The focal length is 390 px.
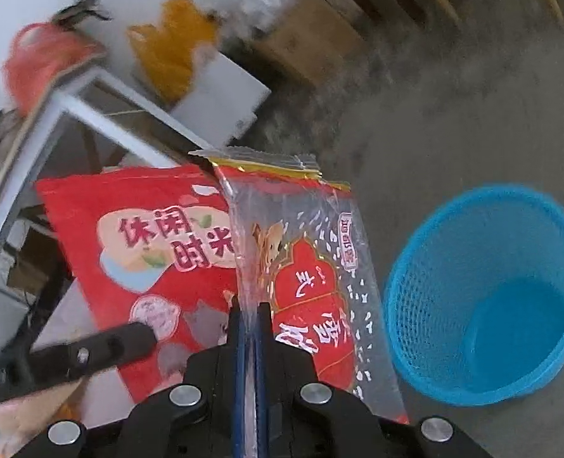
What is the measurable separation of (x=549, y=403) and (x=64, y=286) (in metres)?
1.43

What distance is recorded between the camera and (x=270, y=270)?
0.15m

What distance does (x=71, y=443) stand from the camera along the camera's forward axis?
0.198ft

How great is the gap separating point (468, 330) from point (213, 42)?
1531 mm

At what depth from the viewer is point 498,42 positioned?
77.4 cm

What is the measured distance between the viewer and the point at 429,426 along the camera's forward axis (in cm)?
6.9

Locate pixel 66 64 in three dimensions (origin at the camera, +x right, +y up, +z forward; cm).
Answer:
(-56.6, 44.1, 85.4)

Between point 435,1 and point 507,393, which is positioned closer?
point 507,393

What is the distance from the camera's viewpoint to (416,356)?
1.391 feet

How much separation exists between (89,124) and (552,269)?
882mm

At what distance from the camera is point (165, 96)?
1563mm

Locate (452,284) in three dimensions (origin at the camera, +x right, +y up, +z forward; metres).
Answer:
(0.238, -0.077, 0.501)

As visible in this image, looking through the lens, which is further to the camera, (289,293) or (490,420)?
(490,420)

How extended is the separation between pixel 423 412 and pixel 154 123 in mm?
1498

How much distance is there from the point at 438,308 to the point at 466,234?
109 millimetres

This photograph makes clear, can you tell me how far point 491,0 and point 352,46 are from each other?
1.889ft

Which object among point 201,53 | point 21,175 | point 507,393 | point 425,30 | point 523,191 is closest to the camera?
point 507,393

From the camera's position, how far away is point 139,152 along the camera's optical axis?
813mm

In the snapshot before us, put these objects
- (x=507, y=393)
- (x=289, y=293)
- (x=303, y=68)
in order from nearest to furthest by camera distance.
(x=289, y=293) → (x=507, y=393) → (x=303, y=68)

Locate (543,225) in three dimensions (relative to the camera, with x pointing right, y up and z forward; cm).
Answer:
(29.5, 0.2, 36.5)

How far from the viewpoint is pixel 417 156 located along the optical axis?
2.740 feet

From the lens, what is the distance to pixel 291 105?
1.48 meters
